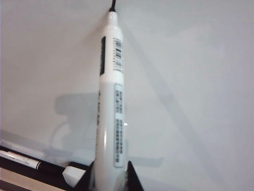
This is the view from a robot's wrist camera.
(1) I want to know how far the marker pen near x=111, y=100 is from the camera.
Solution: roughly 10.4cm
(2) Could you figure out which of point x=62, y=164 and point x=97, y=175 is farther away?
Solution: point x=62, y=164
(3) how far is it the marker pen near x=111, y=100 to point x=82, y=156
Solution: roughly 24.8cm
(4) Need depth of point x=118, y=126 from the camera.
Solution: roughly 10.0cm
